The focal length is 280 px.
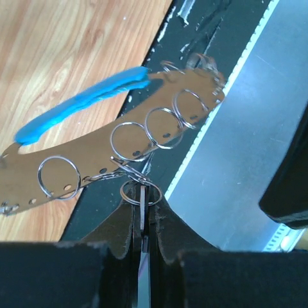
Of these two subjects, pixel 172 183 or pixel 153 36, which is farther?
pixel 172 183

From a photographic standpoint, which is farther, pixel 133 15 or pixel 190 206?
pixel 190 206

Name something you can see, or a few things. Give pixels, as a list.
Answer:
- hanging keyring (141,194)

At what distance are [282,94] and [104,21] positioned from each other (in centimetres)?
29.9

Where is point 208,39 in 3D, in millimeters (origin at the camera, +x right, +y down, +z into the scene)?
(65, -136, 332)

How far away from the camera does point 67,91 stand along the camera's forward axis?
0.934 feet

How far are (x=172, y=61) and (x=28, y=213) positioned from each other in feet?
0.809

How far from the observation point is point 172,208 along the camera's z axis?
1.410 ft

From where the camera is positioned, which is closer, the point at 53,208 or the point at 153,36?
the point at 153,36

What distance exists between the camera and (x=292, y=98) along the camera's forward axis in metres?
0.450

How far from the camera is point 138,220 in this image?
9.6cm

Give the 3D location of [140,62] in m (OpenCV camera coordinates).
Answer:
(-0.016, -0.101, 0.308)

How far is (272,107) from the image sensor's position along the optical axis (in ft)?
1.431

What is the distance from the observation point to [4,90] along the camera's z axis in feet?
0.842

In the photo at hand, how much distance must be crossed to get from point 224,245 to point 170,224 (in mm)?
495

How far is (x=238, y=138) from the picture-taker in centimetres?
43.0

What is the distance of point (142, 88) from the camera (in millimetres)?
322

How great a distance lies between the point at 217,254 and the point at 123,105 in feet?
0.981
